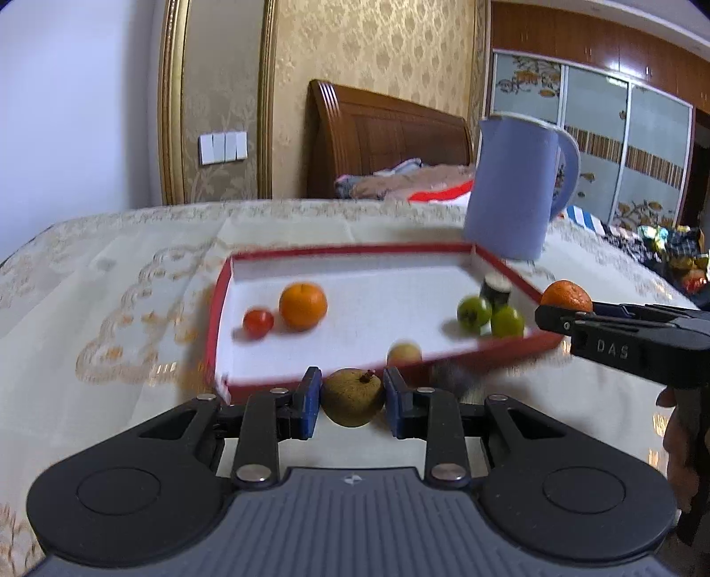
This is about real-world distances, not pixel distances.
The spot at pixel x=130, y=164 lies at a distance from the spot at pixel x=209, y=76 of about 34.5 cm.
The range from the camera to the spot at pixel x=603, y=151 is 241.1 cm.
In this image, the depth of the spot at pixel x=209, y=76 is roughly 75.7 cm.
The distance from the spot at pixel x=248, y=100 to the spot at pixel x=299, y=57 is 33.9 cm.
